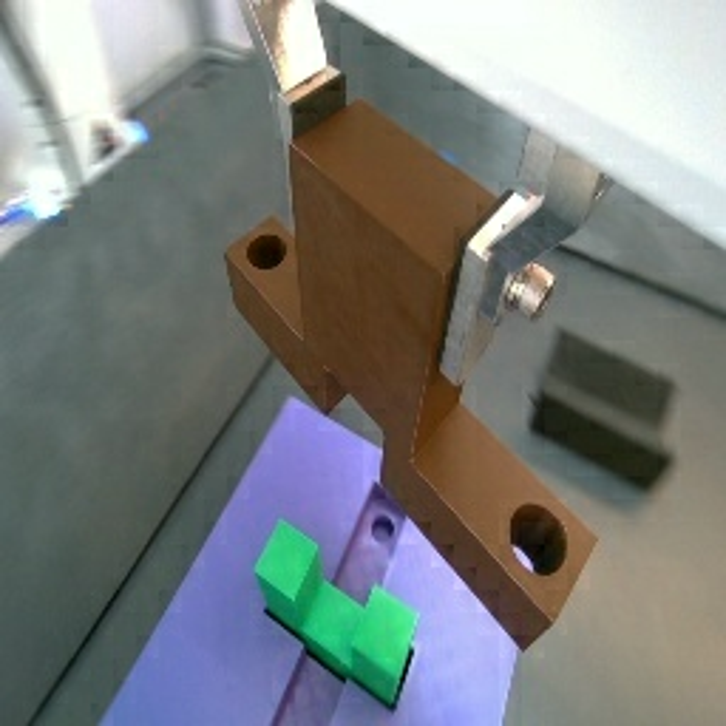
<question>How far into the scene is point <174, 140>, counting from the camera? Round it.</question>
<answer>I'd estimate 44 cm.</answer>
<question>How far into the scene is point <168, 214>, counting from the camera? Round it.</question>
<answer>I'd estimate 43 cm.</answer>
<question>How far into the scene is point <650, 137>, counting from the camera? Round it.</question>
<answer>I'd estimate 6 cm.</answer>
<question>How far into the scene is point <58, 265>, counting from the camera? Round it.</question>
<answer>I'd estimate 37 cm.</answer>
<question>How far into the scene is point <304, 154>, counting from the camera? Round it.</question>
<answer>I'd estimate 14 cm.</answer>
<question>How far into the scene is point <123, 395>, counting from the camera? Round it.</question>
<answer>I'd estimate 39 cm.</answer>
